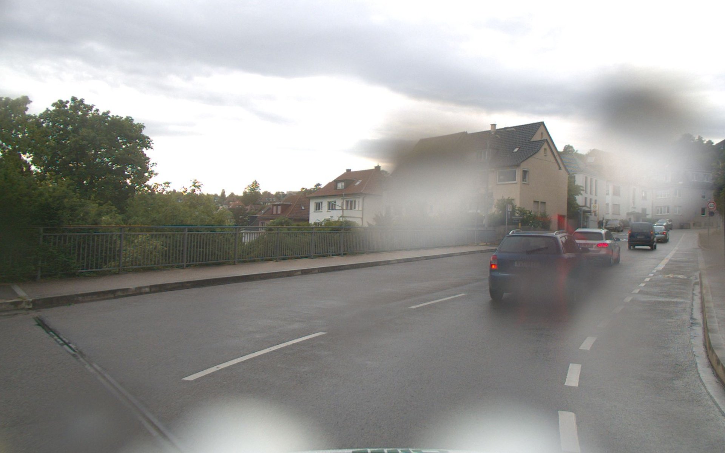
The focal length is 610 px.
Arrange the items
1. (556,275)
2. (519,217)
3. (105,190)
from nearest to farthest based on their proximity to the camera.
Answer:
(556,275)
(105,190)
(519,217)

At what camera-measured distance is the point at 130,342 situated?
7.65 metres

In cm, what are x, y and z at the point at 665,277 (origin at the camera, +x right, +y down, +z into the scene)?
(924, 163, 1896)

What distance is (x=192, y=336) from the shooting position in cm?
815

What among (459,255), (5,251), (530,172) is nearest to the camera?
(5,251)

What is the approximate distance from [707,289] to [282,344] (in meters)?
11.2

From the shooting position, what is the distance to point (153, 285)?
13919mm

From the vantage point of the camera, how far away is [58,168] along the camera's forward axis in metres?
34.8

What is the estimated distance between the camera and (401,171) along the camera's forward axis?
78856mm

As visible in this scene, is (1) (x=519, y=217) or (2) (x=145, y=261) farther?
(1) (x=519, y=217)

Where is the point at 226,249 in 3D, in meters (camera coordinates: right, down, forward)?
(-4.69, 0.84, 20.09)

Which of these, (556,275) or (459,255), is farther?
(459,255)

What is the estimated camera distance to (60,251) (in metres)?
14.4

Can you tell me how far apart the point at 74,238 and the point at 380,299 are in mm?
8008

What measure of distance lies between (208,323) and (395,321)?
9.41 ft

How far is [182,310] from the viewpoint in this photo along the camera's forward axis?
10577 mm

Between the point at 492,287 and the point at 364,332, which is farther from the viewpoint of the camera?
the point at 492,287

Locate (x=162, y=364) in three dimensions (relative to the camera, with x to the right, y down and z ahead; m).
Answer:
(-2.21, 1.44, 6.53)

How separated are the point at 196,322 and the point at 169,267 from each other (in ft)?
29.5

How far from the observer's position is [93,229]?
1558 centimetres

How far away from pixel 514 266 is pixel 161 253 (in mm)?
11720

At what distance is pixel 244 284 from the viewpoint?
15472 mm

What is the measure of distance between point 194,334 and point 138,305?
146 inches
